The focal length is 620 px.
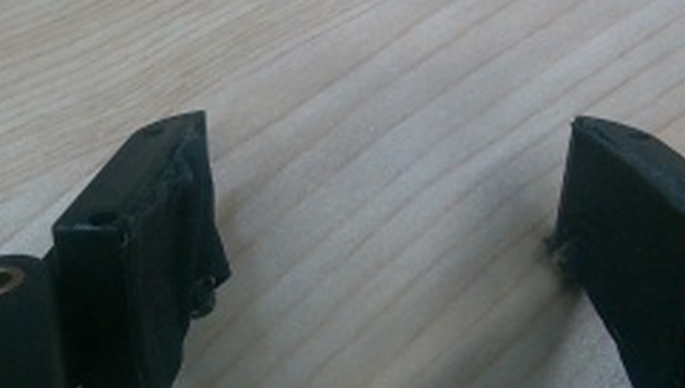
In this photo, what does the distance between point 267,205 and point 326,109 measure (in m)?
0.023

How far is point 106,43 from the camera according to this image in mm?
125

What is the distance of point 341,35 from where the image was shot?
0.127 m

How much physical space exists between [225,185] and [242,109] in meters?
0.017

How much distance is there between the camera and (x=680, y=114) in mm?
121

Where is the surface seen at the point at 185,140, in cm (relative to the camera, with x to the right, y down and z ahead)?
(-2.1, -0.7, 8.2)

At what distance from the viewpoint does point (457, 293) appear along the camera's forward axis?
10.6 centimetres

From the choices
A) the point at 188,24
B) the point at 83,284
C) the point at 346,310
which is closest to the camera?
the point at 83,284

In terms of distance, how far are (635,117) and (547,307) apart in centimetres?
4.4

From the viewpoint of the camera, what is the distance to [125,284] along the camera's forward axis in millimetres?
65

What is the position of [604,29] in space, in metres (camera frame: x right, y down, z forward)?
(0.056, -0.035, 0.129)

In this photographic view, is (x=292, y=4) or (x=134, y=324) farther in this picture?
(x=292, y=4)

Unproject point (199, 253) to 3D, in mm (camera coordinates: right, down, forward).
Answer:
(-20, 8, 86)

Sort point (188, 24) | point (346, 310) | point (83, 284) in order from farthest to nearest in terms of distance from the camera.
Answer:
point (188, 24) > point (346, 310) > point (83, 284)

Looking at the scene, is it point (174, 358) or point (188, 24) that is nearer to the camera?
point (174, 358)

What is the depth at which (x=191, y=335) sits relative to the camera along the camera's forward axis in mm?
103

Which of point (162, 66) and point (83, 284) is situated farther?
point (162, 66)

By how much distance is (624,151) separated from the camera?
8.1 cm

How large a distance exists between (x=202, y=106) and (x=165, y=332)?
2.23 inches

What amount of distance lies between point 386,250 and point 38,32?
0.086m

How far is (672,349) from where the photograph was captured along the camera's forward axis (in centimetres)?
7.2

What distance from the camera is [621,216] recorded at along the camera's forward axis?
80mm

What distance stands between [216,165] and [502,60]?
0.061m
